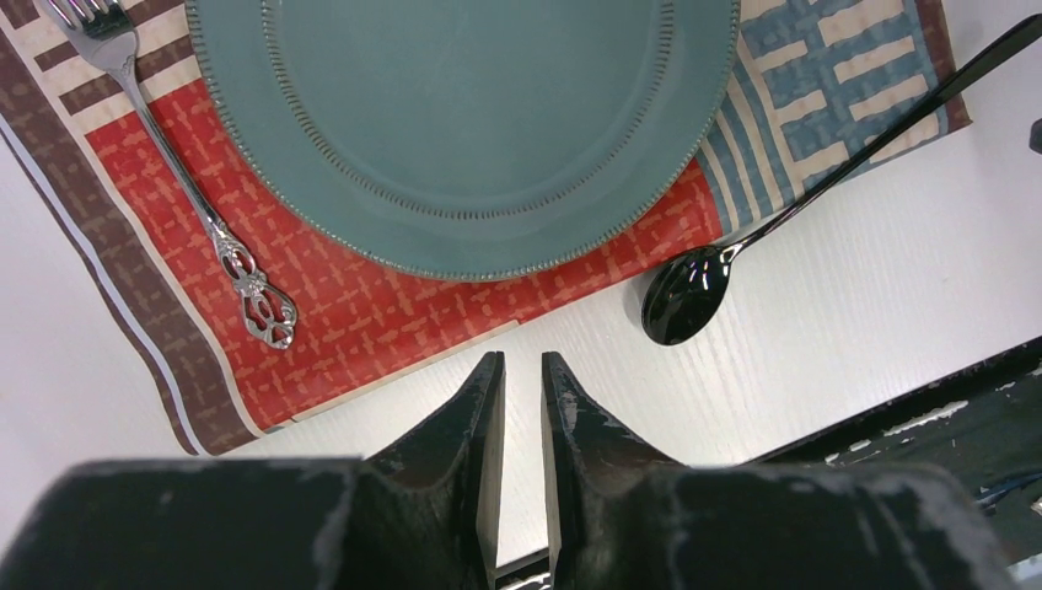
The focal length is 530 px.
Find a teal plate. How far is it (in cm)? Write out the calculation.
Position in the image: (468, 132)
Endpoints: (234, 140), (699, 140)
Apparent size = 699 - 234 = 465 px
True size ≈ 19.6 cm
Depth = focal length × true size / apparent size = 530 × 19.6 / 465 = 22.3 cm
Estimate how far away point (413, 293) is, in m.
0.254
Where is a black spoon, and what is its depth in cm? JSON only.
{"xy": [688, 285], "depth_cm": 24.9}
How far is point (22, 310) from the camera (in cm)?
25.2
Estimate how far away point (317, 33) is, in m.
0.222
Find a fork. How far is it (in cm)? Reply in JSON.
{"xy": [96, 23], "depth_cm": 22.3}
